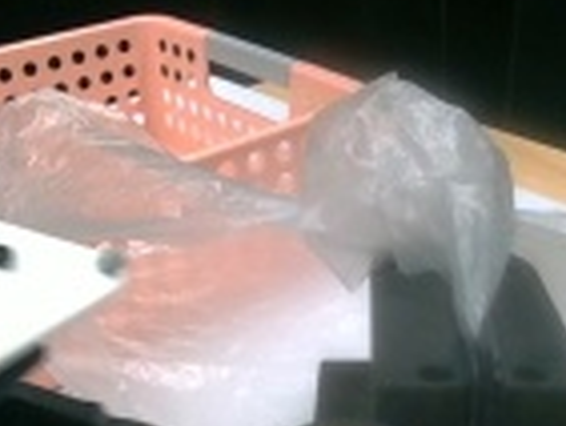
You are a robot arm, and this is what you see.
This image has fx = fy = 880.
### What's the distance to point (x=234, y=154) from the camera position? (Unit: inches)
15 in

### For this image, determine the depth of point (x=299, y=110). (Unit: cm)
45 cm

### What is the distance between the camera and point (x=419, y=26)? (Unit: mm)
1523 mm

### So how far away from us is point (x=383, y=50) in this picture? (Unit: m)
1.49 m

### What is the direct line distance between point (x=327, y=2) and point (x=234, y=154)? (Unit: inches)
47 in

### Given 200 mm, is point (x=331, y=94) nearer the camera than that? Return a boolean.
false

